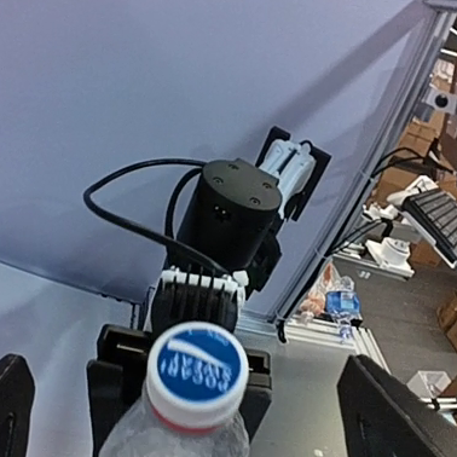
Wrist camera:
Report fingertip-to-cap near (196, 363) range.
1.5cm
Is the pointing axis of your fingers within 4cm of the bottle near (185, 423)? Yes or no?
Yes
